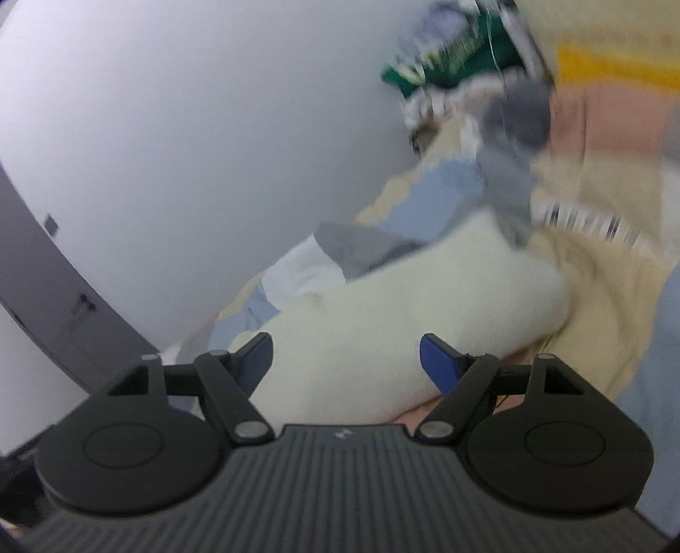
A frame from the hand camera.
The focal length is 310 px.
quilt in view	yep
